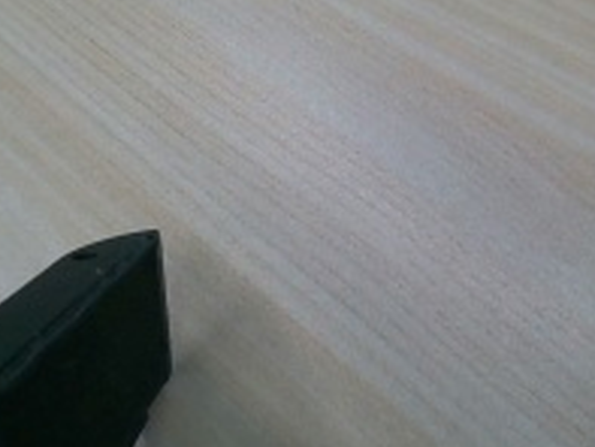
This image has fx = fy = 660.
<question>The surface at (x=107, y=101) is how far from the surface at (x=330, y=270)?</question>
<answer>2.2 in</answer>
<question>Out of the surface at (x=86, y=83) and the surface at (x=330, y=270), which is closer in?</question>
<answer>Going with the surface at (x=330, y=270).</answer>
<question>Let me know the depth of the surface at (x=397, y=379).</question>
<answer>It's 3.9 in away.</answer>
